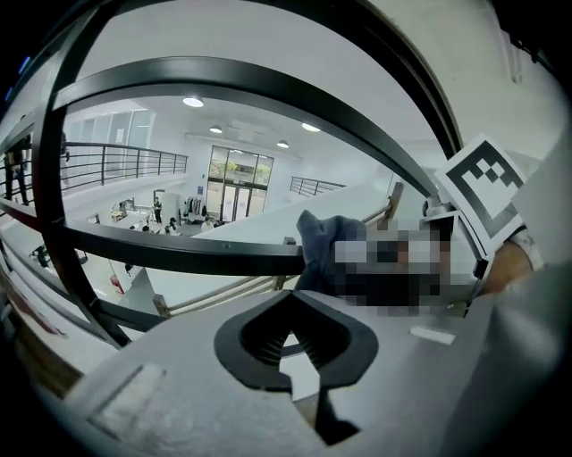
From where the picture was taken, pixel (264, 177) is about 7.5 metres away.
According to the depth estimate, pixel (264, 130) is 5.0 metres from the camera.
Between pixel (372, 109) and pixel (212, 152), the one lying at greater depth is pixel (212, 152).
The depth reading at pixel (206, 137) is 5.3 metres.
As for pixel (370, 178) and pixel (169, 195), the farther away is pixel (169, 195).
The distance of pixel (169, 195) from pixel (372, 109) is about 9.0 metres.
